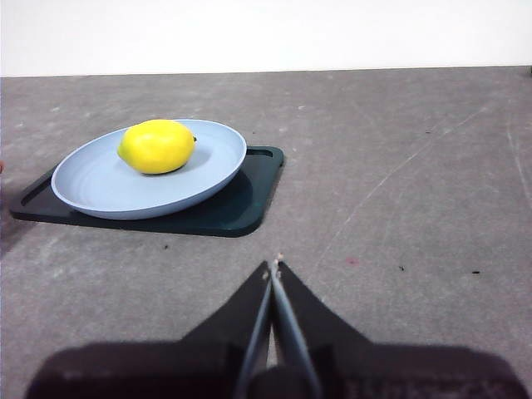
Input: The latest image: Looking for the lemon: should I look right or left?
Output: Left.
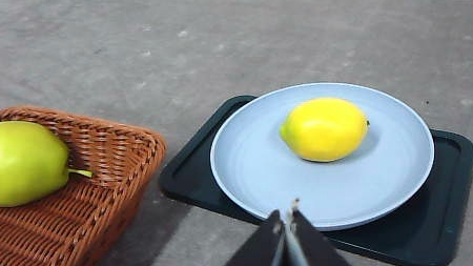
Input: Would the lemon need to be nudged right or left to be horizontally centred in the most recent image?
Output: Left.
